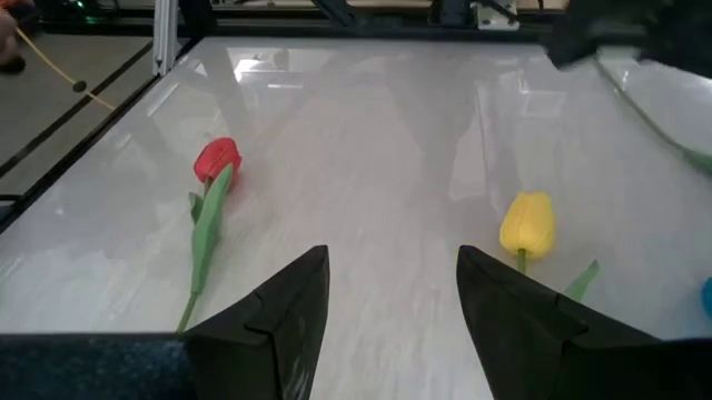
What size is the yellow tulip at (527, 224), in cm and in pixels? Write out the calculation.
Actual span ≈ 4.4 cm
Edge pixels: (527, 193), (527, 258)
Span in the image = 258 - 193 = 65 px
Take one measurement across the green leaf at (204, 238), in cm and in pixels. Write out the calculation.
Actual span ≈ 9.4 cm
Edge pixels: (191, 284), (225, 166)
Span in the image = sqrt((225 - 191)^2 + (284 - 166)^2) = 123 px
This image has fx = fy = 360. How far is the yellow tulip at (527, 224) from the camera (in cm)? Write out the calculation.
Distance = focal length * actual span / span in the image = 360 * 4.4 / 65 = 24.4 cm
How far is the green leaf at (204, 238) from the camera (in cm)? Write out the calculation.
Distance = focal length * actual span / span in the image = 360 * 9.4 / 123 = 27.5 cm
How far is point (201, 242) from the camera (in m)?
0.265
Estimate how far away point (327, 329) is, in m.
0.228
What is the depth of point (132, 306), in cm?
24.7
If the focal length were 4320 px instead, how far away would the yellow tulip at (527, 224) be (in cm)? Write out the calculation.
Distance = focal length * actual span / span in the image = 4320 * 4.4 / 65 = 292.4 cm
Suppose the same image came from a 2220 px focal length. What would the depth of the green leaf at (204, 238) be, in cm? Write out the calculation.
Distance = focal length * actual span / span in the image = 2220 * 9.4 / 123 = 169.7 cm
